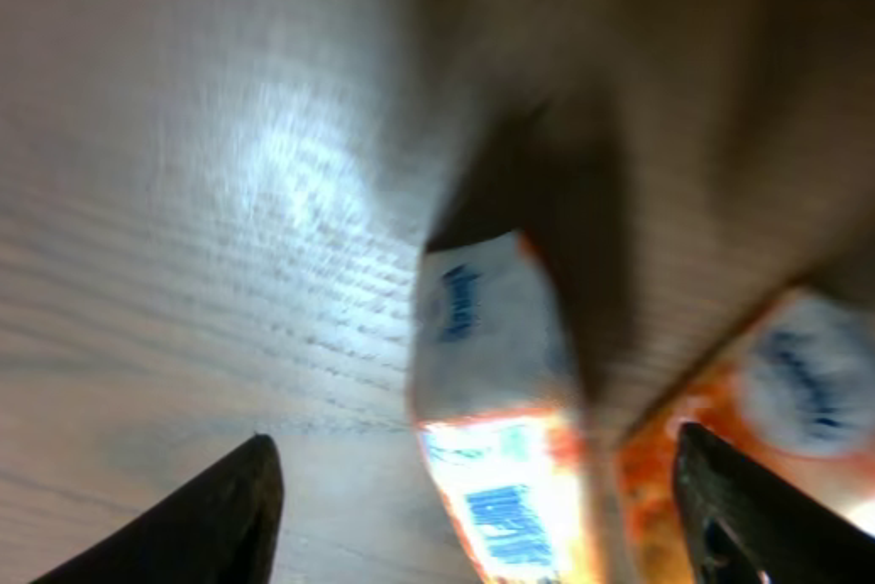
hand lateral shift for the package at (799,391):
71 millimeters to the right.
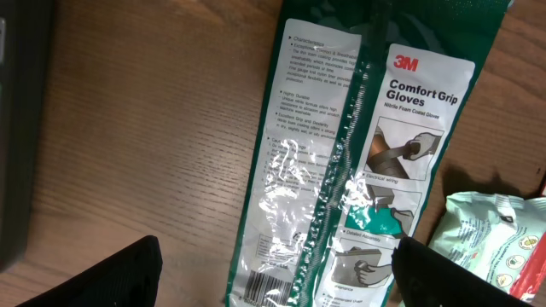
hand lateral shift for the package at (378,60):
67 millimeters to the right.
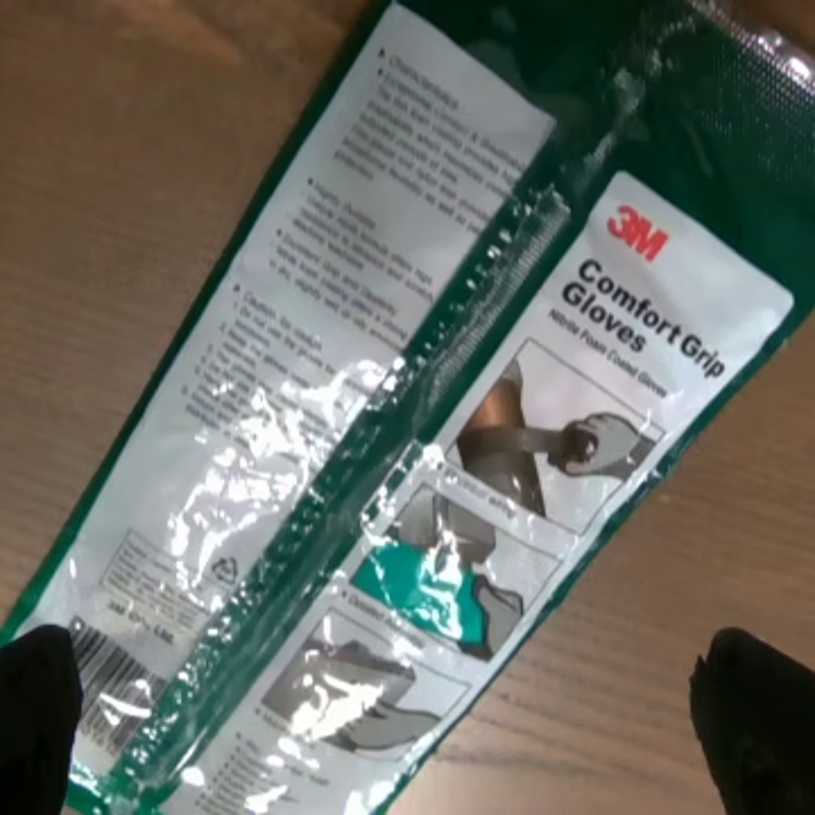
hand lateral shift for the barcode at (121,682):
85 millimeters to the left.
